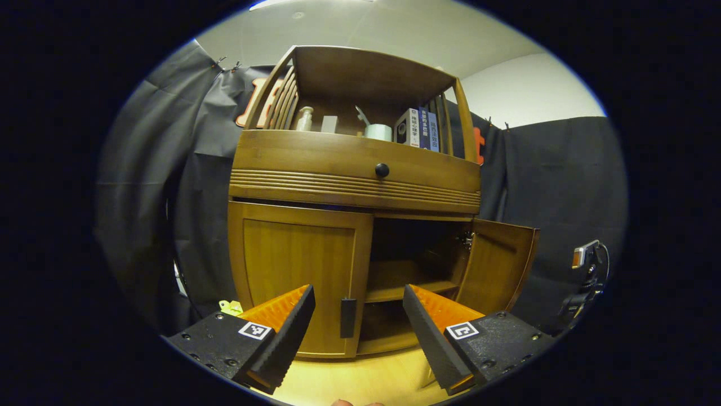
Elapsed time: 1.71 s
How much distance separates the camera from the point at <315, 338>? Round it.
34 centimetres.
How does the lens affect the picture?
It is a fisheye view, with curved lines and black around the edges.
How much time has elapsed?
1.71 s have elapsed.
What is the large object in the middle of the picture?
It is a brown wooden cabinet.
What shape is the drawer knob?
Round
